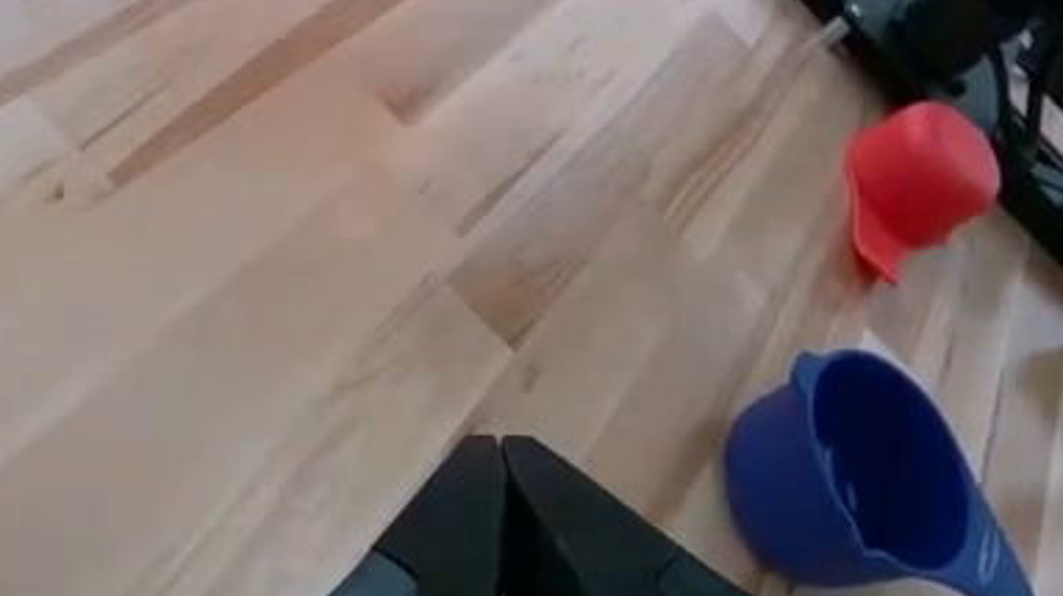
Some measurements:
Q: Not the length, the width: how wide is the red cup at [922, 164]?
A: Around 8.8 cm.
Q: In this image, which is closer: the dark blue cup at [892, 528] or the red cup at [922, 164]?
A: The dark blue cup.
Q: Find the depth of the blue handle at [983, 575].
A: Around 32.3 cm.
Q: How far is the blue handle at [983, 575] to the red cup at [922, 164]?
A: Around 24.0 cm.
